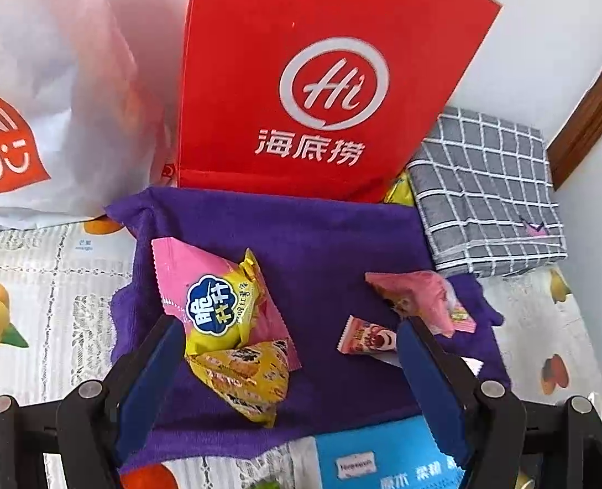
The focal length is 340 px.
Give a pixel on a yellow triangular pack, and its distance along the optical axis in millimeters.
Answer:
(242,378), 182 millimeters

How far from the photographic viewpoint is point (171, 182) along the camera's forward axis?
0.32 m

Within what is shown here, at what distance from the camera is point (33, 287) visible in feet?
0.74

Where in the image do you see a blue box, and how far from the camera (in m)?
(380, 472), 0.178 m

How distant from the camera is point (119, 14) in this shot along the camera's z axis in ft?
0.79

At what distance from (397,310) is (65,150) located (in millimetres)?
313

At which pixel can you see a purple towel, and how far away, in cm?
[325, 245], 33.8 cm

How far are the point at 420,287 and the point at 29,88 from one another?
334mm

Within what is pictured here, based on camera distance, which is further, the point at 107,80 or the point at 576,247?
the point at 576,247

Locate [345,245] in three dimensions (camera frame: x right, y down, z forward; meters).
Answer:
(0.046, 0.002, 0.346)

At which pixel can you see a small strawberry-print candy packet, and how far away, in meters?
(366, 338), 0.279 meters

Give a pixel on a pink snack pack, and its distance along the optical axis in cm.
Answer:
(424,298), 28.2 cm

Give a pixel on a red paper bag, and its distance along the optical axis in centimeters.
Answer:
[319, 68], 21.9 centimeters

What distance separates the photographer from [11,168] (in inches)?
7.07

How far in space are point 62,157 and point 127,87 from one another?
0.08 m

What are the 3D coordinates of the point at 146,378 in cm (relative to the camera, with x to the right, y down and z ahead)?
(-4.1, 3.6, 8.0)

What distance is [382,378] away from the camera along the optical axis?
27.6 centimetres

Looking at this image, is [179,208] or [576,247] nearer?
[179,208]

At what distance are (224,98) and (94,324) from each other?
0.669ft

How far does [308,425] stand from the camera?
229 millimetres

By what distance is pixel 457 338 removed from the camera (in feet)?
1.05

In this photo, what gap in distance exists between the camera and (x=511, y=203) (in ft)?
1.40

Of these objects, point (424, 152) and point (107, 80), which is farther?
point (424, 152)
